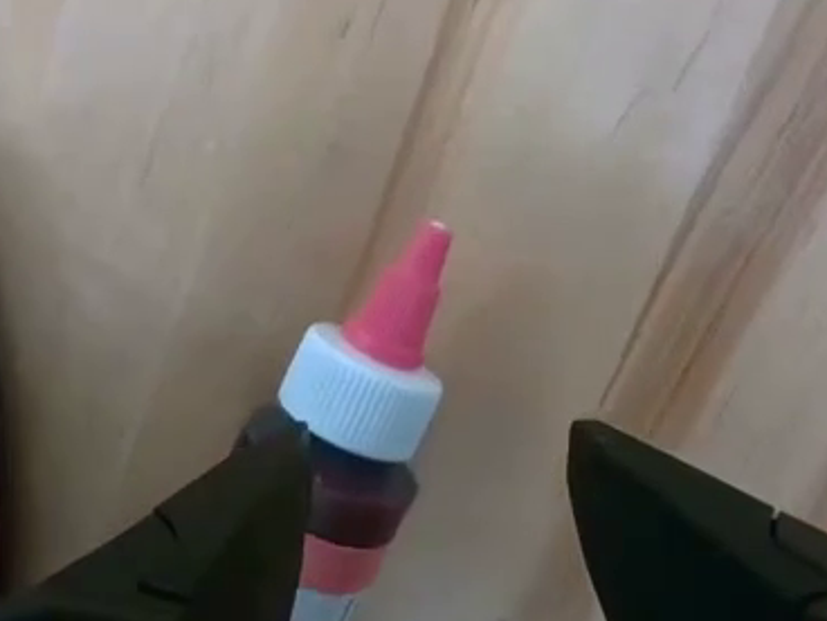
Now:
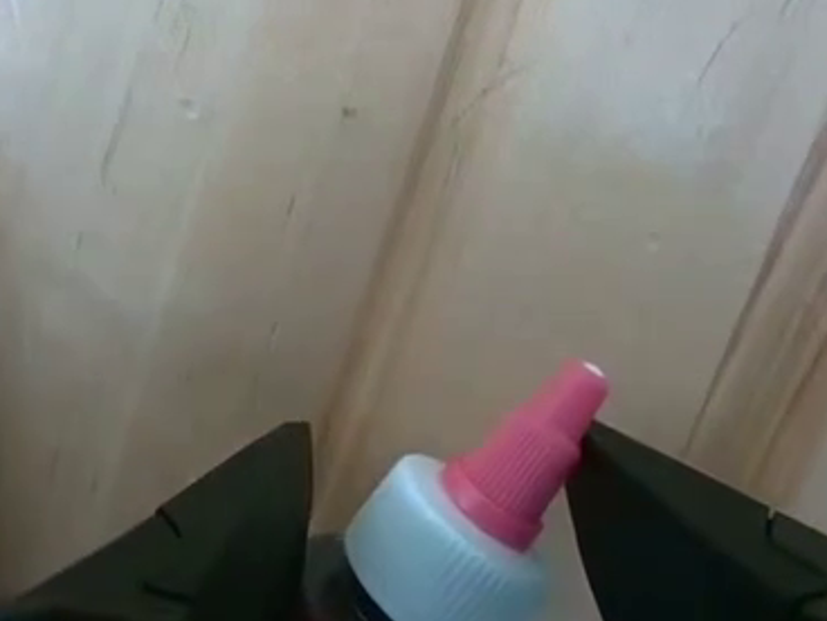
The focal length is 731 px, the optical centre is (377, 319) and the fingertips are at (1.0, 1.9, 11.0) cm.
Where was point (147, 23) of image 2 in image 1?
[176, 70]
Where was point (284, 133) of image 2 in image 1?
[286, 160]
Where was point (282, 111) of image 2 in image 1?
[284, 142]
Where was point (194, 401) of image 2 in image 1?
[207, 372]
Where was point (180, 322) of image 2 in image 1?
[198, 310]
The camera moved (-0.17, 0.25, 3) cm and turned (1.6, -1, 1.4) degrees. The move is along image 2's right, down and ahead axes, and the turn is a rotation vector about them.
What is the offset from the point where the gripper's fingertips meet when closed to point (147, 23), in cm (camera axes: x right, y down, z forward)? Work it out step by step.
Same point in image 1: (176, 70)
Lens distortion: small
Without the rotation = (176, 70) rotated by (-1.6, 1, -1.4) degrees = (186, 98)
Shift in y = 98 - 23 = 75 px
Pixels from centre = 98 - 319 = -221 px
Depth = (focal length * move down - pixels from centre * move ahead) / shift = (731 * 0.25 - (-221) * 3) / 75 = (182.75 - (-663)) / 75 = 845.75 / 75 = 11.3 cm
Right of the camera = (x - centre x) * depth / focal length = (147 - 377) * 11.3 / 731 = -3.6 cm
Down from the camera = (y - centre y) * depth / focal length = (23 - 319) * 11.3 / 731 = -4.6 cm
Offset = (right, down, depth) - fingertips = (-3.6, -4.6, 11.3) - (1.0, 1.9, 11.0) = (-4.6, -6.5, 0.3) cm
If I closed now, would that point be between the fingertips? no
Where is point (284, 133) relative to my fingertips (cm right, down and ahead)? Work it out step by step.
Same point in image 1: (286, 160)
Lens distortion: small
Without the rotation = (286, 160) rotated by (-1.6, 1, -1.4) degrees = (296, 184)
Shift in y = 184 - 133 = 51 px
Pixels from centre = 184 - 319 = -135 px
Depth = (focal length * move down - pixels from centre * move ahead) / shift = (731 * 0.25 - (-135) * 3) / 51 = (182.75 - (-405)) / 51 = 587.75 / 51 = 11.5 cm
Right of the camera = (x - centre x) * depth / focal length = (284 - 377) * 11.5 / 731 = -1.5 cm
Down from the camera = (y - centre y) * depth / focal length = (133 - 319) * 11.5 / 731 = -2.9 cm
Offset = (right, down, depth) - fingertips = (-1.5, -2.9, 11.5) - (1.0, 1.9, 11.0) = (-2.5, -4.8, 0.5) cm
If I closed now, would that point be between the fingertips? no
